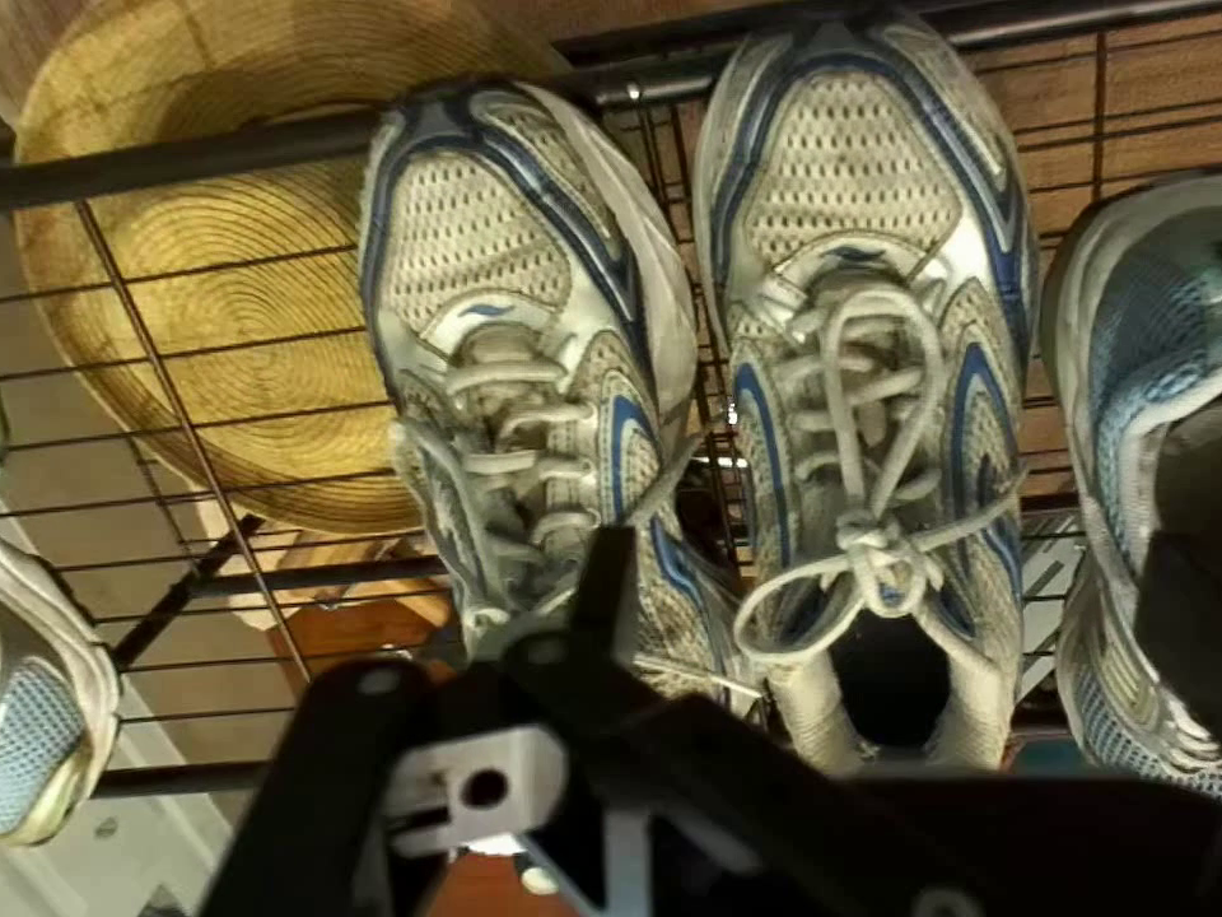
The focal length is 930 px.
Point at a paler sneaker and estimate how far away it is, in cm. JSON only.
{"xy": [862, 212], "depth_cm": 25.7}
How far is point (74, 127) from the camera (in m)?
0.450
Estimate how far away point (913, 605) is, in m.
0.244
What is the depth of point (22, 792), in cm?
40.5
